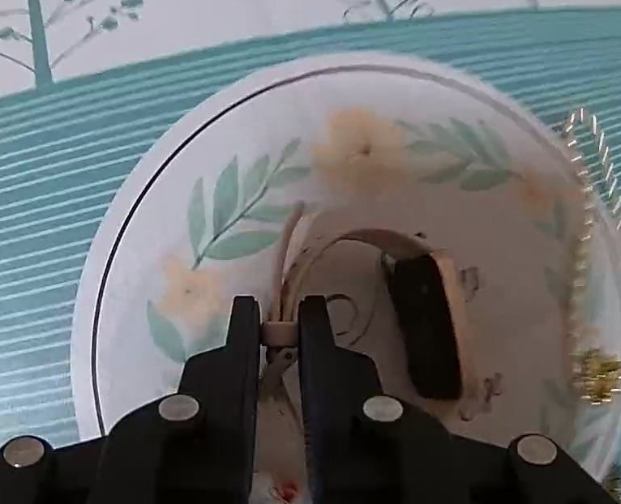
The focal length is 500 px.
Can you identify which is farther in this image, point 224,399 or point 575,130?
point 575,130

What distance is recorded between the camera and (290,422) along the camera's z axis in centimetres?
14.0

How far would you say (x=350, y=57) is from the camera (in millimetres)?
166

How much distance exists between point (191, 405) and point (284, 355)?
48mm

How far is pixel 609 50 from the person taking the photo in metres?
0.200

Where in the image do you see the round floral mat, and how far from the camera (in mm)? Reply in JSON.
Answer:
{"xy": [143, 206], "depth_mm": 142}

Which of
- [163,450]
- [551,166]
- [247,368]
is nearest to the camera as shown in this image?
[163,450]

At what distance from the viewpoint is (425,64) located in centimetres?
17.3

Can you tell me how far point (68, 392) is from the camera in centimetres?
12.8

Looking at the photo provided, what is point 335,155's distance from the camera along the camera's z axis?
6.23 inches

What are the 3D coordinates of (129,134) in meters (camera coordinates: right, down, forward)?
(-0.056, -0.036, 0.145)

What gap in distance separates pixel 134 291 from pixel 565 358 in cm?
15.0

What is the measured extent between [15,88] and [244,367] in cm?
12.1

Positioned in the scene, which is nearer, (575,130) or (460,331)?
(460,331)

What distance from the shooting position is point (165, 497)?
6.8 centimetres

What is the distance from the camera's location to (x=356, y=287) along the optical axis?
0.152m

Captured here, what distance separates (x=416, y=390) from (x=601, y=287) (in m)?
0.089

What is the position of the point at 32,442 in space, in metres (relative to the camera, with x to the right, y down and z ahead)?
(-0.045, 0.033, 0.070)

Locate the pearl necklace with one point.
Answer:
(588,206)
